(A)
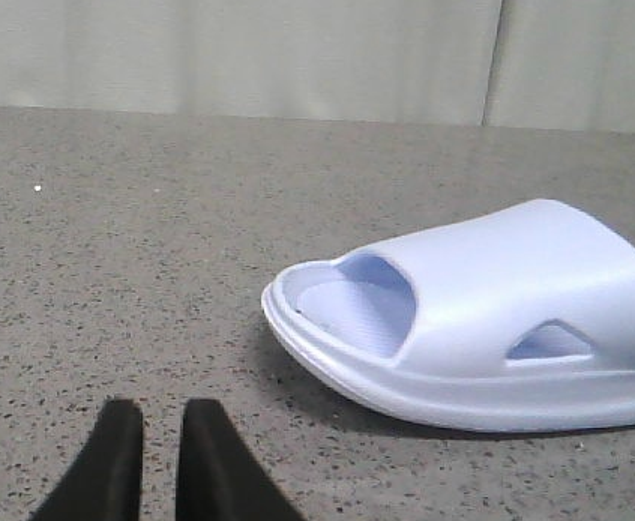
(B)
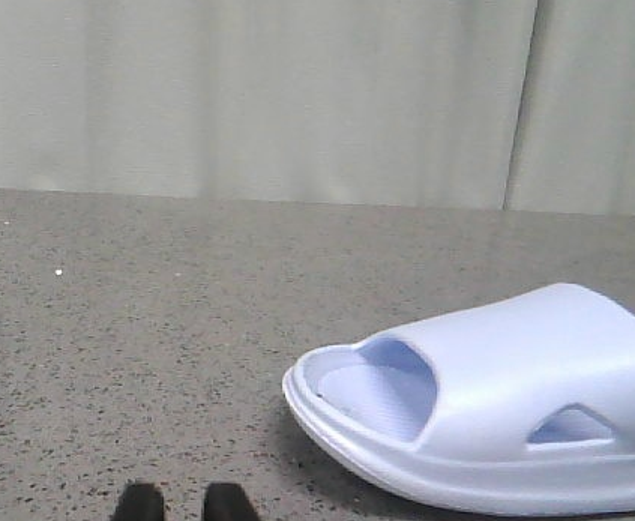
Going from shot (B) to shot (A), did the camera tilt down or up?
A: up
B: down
B
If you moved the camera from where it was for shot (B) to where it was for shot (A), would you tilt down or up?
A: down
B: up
A
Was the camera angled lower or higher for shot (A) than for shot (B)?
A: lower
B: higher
A
